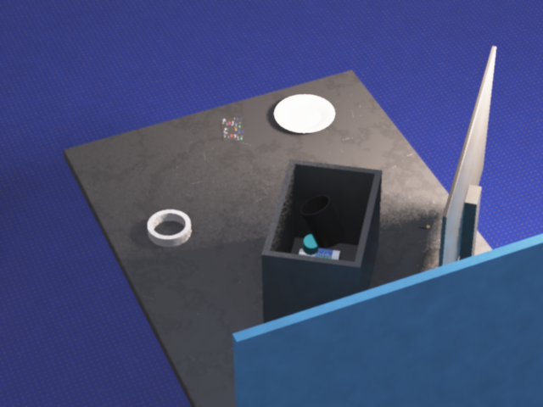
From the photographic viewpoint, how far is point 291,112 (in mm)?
3731

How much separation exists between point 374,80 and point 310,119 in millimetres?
1330

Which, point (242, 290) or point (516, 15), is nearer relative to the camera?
point (242, 290)

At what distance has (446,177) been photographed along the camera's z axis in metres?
4.64

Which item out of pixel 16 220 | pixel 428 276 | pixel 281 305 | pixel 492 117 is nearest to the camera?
pixel 428 276

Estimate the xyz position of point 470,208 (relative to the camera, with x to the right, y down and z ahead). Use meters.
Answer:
(0.402, 0.009, 3.076)

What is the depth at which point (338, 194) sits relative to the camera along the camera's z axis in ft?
10.79

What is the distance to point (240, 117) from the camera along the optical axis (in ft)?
12.22

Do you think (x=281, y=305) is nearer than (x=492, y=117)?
Yes

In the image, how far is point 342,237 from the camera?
3239mm

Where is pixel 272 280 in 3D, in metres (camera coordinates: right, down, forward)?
(0.003, 0.156, 3.094)

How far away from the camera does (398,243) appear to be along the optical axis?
338.7 centimetres

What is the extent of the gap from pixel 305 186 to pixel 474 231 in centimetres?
39.3

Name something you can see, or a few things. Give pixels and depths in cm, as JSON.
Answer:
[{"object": "cylinder", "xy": [310, 245], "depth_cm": 327.5}]

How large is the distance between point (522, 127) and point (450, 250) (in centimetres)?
191.6

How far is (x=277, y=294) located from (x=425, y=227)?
467mm

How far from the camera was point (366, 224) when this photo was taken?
3.11 metres

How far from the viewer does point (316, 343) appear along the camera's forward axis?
2621mm
